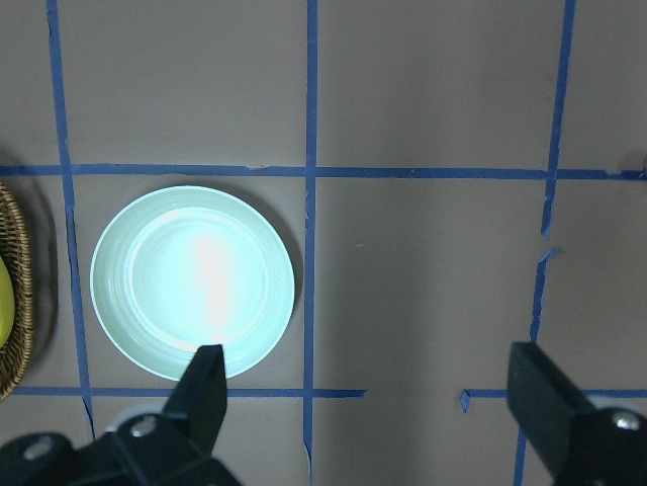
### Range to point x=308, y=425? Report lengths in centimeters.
52.2 centimeters

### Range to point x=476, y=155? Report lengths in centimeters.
46.6 centimeters

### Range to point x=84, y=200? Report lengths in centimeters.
46.8 centimeters

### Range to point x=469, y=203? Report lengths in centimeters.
47.5 centimeters

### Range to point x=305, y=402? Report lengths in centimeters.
51.6 centimeters

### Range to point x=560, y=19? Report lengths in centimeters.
44.3 centimeters

